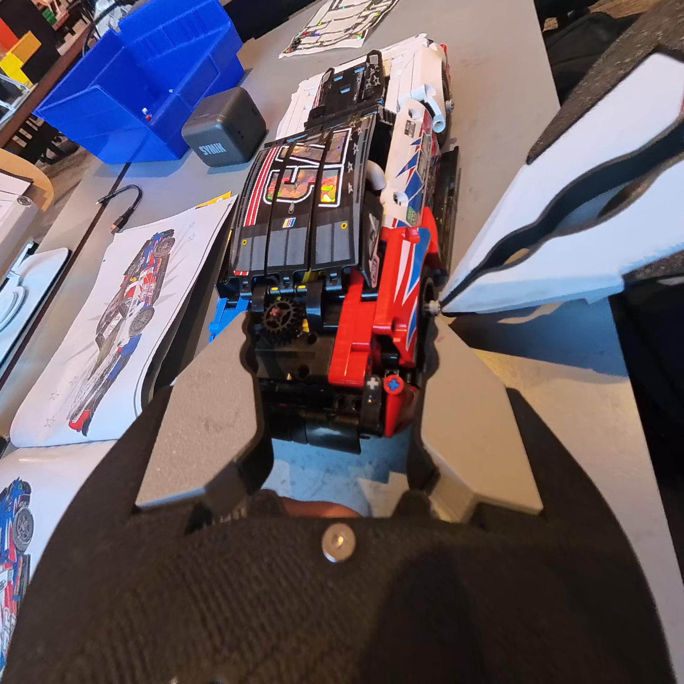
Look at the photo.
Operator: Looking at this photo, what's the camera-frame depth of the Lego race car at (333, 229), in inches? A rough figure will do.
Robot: roughly 5 in
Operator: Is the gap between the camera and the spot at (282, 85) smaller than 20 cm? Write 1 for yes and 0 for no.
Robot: 0
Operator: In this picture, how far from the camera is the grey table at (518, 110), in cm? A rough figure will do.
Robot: roughly 20 cm
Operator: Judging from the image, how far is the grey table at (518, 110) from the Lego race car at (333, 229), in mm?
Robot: roughly 187 mm
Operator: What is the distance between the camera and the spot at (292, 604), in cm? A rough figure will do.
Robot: roughly 4 cm
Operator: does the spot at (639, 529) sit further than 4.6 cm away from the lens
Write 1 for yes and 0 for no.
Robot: 1
